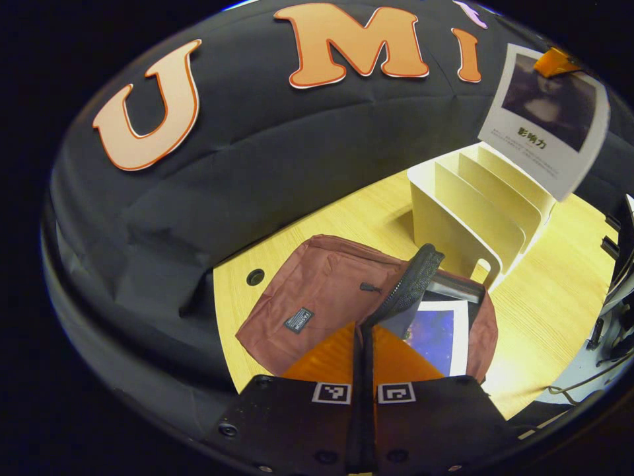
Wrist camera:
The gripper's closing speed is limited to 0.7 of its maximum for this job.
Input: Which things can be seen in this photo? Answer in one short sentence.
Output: There is a maroon bag, a cream divided organizer, a wooden table, a black cloth backdrop with letters, a hanging printed picture and a gripper.
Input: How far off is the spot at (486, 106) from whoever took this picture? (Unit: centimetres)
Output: 48.7 cm
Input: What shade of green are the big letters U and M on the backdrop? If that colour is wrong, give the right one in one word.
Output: Orange
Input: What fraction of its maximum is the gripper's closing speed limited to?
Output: The gripper's closing speed is limited to 0.7 of its maximum.
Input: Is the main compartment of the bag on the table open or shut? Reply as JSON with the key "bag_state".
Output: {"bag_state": "open"}
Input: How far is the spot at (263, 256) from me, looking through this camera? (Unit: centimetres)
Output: 56.6 cm
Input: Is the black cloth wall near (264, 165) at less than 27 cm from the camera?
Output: No
